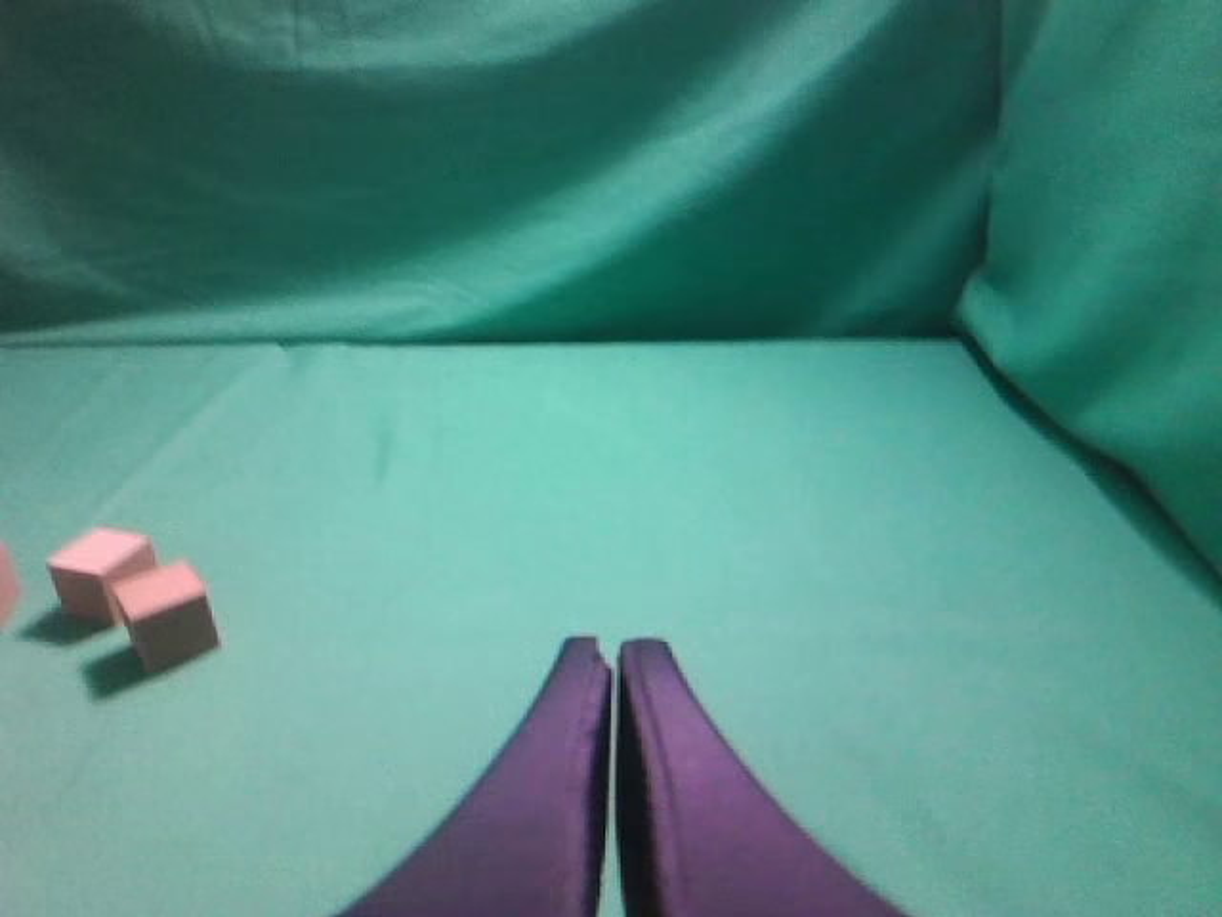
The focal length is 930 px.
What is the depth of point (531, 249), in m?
0.711
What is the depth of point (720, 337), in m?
0.722
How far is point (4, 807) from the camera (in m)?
0.316
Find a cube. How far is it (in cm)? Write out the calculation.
Location: (163, 602)
Opposite edges: (151, 572), (186, 659)
Span in pixels = √((186 - 151)² + (659 - 572)²) = 94 px
True span ≈ 3.9 cm
Depth = focal length · true span / span in pixels = 930 · 3.9 / 94 = 38.6 cm
